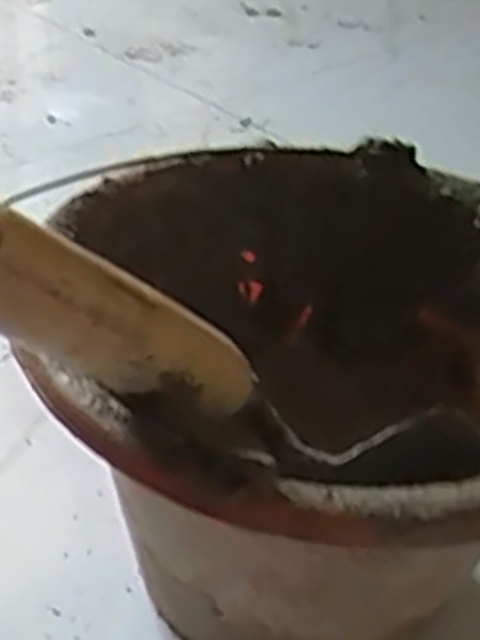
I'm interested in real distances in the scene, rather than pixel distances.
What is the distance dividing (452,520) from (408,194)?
0.232 meters

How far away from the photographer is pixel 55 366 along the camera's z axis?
13.93 inches

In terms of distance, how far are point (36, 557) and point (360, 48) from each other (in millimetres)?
796

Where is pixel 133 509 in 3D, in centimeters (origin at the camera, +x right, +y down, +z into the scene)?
(-4.4, 7.9, 41.7)

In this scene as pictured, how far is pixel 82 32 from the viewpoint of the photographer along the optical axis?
45.88 inches

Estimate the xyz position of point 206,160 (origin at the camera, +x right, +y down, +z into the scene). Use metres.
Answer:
(-0.017, -0.075, 0.500)

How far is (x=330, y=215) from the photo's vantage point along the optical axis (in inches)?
20.47

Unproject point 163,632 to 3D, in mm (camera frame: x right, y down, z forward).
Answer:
(-36, 147, 464)

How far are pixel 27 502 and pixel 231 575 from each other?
0.180 metres

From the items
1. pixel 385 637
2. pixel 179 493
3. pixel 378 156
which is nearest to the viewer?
pixel 179 493

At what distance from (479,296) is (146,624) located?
0.224 m

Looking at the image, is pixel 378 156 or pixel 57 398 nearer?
pixel 57 398

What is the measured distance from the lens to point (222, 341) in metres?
0.349

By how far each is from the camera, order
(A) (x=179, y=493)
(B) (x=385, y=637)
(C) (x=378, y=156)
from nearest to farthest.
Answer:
(A) (x=179, y=493) → (B) (x=385, y=637) → (C) (x=378, y=156)

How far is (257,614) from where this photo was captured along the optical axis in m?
0.399

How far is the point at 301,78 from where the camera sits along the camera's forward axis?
1166 mm

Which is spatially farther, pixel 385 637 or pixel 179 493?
pixel 385 637

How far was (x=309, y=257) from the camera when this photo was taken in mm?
527

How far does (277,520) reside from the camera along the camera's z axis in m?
0.314

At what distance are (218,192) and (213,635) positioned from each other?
0.215 metres

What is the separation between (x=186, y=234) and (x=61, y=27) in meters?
0.748

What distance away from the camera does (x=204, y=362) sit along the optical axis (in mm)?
336
